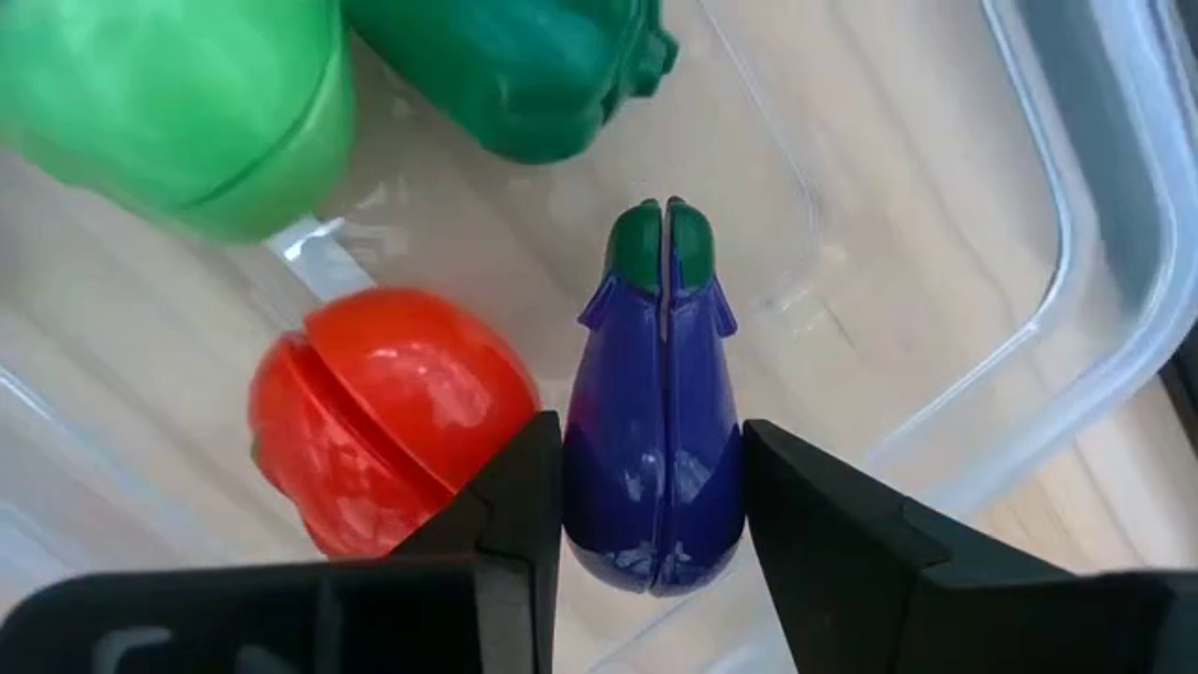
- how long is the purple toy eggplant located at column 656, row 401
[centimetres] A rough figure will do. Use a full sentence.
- Tip to tip, the purple toy eggplant located at column 656, row 401 measures about 7 centimeters.
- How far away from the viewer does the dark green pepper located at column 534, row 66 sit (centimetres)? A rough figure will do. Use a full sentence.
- Relative to the camera, the dark green pepper located at column 534, row 66 sits at a depth of 10 centimeters.
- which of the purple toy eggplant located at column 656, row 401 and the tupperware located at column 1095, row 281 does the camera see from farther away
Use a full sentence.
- Depth comparison of the purple toy eggplant located at column 656, row 401 and the tupperware located at column 1095, row 281: the farther is the tupperware.
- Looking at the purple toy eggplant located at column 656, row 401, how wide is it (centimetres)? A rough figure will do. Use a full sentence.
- The real width of the purple toy eggplant located at column 656, row 401 is roughly 3 centimeters.
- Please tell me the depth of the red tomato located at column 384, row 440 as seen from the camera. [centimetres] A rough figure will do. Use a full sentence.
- The red tomato located at column 384, row 440 is at a depth of 10 centimeters.
